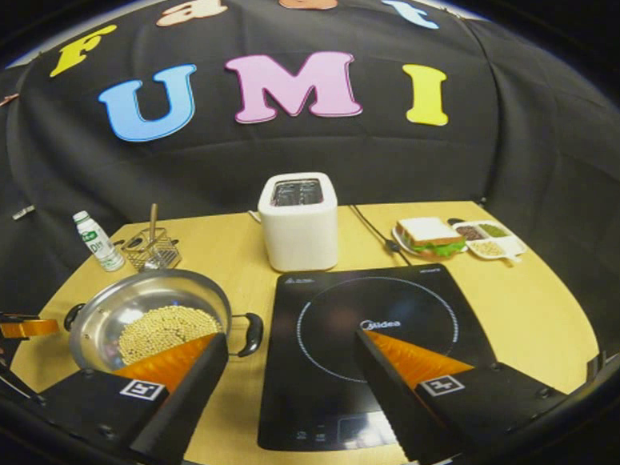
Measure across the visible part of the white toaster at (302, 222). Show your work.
Real size ≈ 11.8 cm
Opposite edges: (260, 222), (338, 222)
Apparent size = 338 − 260 = 78 px
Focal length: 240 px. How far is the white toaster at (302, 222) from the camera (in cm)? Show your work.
Distance from the camera = focal length × real size / apparent size = 240 × 11.8 / 78 = 36.3 cm
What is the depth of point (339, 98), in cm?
53.4
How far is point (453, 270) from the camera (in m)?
0.37
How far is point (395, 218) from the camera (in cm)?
56.5
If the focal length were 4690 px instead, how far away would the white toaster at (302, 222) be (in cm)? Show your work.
Distance from the camera = focal length × real size / apparent size = 4690 × 11.8 / 78 = 709.5 cm
